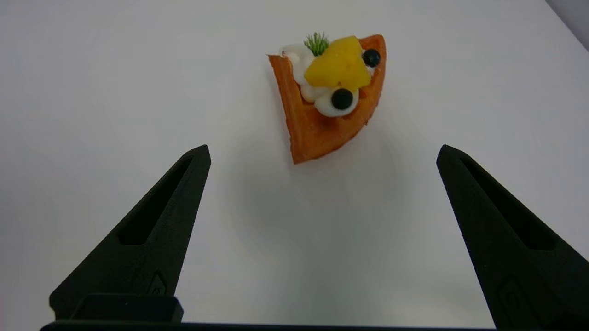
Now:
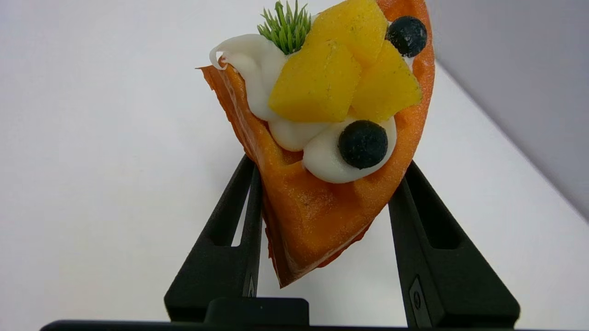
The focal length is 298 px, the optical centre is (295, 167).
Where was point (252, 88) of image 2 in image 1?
moved
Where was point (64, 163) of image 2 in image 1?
[204, 55]
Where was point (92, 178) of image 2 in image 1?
[225, 70]
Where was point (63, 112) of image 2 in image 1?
[203, 16]
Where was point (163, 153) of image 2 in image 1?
hidden
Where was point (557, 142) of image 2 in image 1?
out of view
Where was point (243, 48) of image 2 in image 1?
moved
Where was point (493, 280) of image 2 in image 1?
on the gripper
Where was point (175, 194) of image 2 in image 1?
hidden
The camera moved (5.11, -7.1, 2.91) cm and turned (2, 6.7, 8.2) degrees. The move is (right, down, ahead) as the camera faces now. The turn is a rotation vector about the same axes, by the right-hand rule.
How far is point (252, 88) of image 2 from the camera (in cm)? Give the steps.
In image 1: it moved, so can't triangulate
Estimated depth ≈ 9.4 cm
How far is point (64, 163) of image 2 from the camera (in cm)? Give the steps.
In image 1: (204, 55)
Lens distortion: small
Without the rotation = (204, 55) rotated by (-2, -6.7, -8.2) degrees = (151, 79)
Shift in x = 151 − 64 = 87 px
Pixels from centre = 151 − 295 = -144 px
Depth = (focal length × move right − pixels from centre × move ahead) / shift = (298 × 5.11 − (-144) × 2.91) / 87 = (1522.78 − (-419.04)) / 87 = 1941.82 / 87 = 22.3 cm
